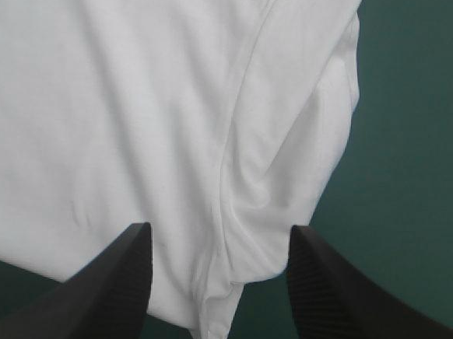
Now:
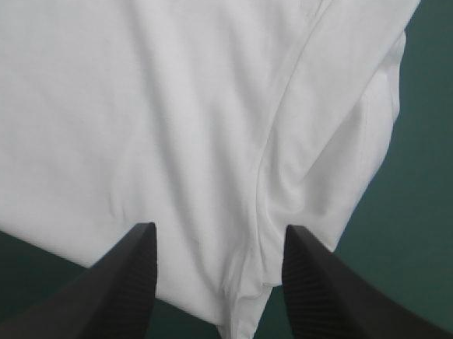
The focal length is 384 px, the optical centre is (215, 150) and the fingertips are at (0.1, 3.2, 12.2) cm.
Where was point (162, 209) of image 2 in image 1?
[126, 213]
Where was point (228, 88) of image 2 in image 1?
[185, 85]
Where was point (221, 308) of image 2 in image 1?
[191, 310]
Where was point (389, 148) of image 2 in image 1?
[350, 137]
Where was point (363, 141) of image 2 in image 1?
[323, 130]
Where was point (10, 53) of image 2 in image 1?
out of view
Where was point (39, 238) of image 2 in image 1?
[1, 251]
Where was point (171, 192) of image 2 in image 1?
[135, 195]
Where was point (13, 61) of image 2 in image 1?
out of view
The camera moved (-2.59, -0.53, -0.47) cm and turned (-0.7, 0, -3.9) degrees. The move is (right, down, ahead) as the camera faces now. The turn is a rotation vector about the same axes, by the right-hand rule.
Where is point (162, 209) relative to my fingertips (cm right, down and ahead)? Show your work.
Same point in image 1: (126, 213)
Lens distortion: small
Corrected for the turn = (126, 213) rotated by (0.7, 0, 3.9) degrees = (122, 202)
Disparity in x = 122 - 162 = -40 px
Pixels from centre = 122 - 215 = -93 px
Depth = (focal length × move right - pixels from centre × move ahead) / disparity = (384 × (-2.59) - (-93) × (-0.47)) / (-40) = (-994.56 - 43.71) / (-40) = -1038.27 / (-40) = 26.0 cm
Right of the camera = (x - centre x) × depth / focal length = (162 - 215) × 26.0 / 384 = -3.6 cm
Down from the camera = (y - centre y) × depth / focal length = (209 - 150) × 26.0 / 384 = 4.0 cm
Offset = (right, down, depth) - fingertips = (-3.6, 4.0, 26.0) - (0.1, 3.2, 12.2) = (-3.7, 0.8, 13.8) cm
If I closed now, would that point be between the fingertips? no
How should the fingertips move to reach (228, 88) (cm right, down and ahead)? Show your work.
Same point in image 1: (185, 85)
Lens distortion: small
Corrected for the turn = (185, 85) rotated by (0.7, 0, 3.9) degrees = (190, 78)
Disparity in x = 190 - 228 = -38 px
Pixels from centre = 190 - 215 = -25 px
Depth = (focal length × move right - pixels from centre × move ahead) / disparity = (384 × (-2.59) - (-25) × (-0.47)) / (-38) = (-994.56 - 11.75) / (-38) = -1006.31 / (-38) = 26.5 cm
Right of the camera = (x - centre x) × depth / focal length = (228 - 215) × 26.5 / 384 = 0.9 cm
Down from the camera = (y - centre y) × depth / focal length = (88 - 150) × 26.5 / 384 = -4.3 cm
Offset = (right, down, depth) - fingertips = (0.9, -4.3, 26.5) - (0.1, 3.2, 12.2) = (0.8, -7.5, 14.3) cm
If I closed now, would that point be between the fingertips? no
